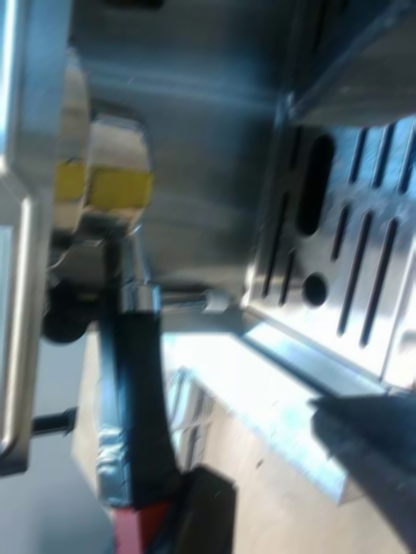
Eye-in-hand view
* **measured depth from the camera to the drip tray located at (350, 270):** 11.2 inches
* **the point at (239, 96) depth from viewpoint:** 12.2 inches
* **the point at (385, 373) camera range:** 10.6 inches
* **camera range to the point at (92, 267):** 11.7 inches
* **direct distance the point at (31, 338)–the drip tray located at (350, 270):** 6.9 inches
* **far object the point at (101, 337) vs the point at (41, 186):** The point at (101, 337)
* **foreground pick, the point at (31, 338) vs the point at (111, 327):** The point at (31, 338)
